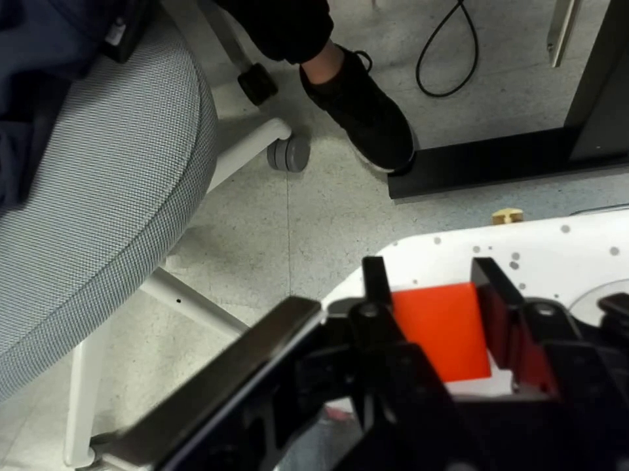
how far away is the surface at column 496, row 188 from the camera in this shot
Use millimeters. Roughly 714 millimeters
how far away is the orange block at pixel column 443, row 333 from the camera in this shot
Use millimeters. Roughly 153 millimeters
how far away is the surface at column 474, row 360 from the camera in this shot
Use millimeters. Roughly 149 millimeters
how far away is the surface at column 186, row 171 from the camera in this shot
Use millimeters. Roughly 378 millimeters
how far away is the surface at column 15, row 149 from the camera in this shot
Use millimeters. Roughly 382 millimeters
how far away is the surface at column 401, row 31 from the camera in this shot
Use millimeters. Roughly 839 millimeters
